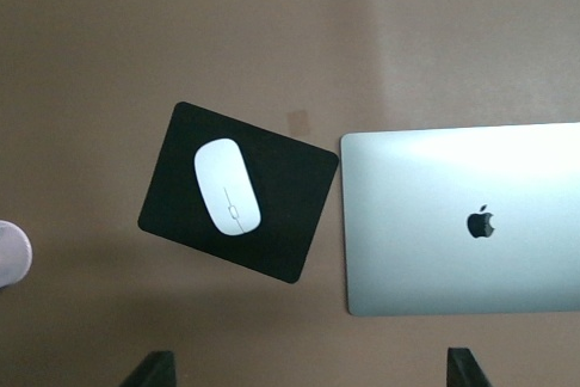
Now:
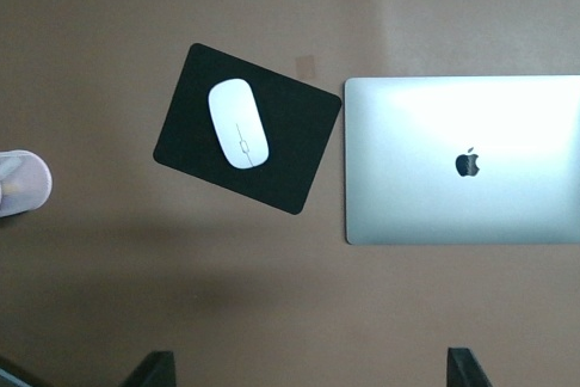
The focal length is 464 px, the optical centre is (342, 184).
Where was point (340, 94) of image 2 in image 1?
[337, 151]
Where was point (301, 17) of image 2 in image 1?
[292, 70]
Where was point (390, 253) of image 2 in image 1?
[398, 324]
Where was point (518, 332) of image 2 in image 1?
out of view
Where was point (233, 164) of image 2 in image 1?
[222, 230]
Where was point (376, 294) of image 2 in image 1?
[384, 370]
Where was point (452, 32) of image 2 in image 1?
[457, 80]
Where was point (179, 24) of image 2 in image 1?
[163, 82]
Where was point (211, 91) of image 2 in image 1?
[198, 153]
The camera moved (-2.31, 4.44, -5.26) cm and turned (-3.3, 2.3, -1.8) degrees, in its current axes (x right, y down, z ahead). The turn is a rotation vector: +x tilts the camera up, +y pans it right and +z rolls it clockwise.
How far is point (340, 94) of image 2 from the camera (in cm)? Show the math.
Match in image 1: (337, 151)
Lens distortion: small
With the camera's turn undone = (337, 151) rotated by (3.3, -2.3, 1.8) degrees = (320, 124)
Disparity in y = 124 - 94 = 30 px
Pixels from centre = 124 - 184 = -60 px
Depth = (focal length * move down - pixels from centre * move ahead) / disparity = (464 * 4.44 - (-60) * (-5.26)) / 30 = (2060.16 - 315.6) / 30 = 1744.56 / 30 = 58.2 cm
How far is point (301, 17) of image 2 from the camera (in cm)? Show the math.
Match in image 1: (292, 70)
Lens distortion: small
With the camera's turn undone = (292, 70) rotated by (3.3, -2.3, 1.8) degrees = (276, 39)
Disparity in x = 276 - 301 = -25 px
Pixels from centre = 276 - 342 = -66 px
Depth = (focal length * move right - pixels from centre * move ahead) / disparity = (464 * (-2.31) - (-66) * (-5.26)) / (-25) = (-1071.84 - 347.16) / (-25) = -1419 / (-25) = 56.8 cm
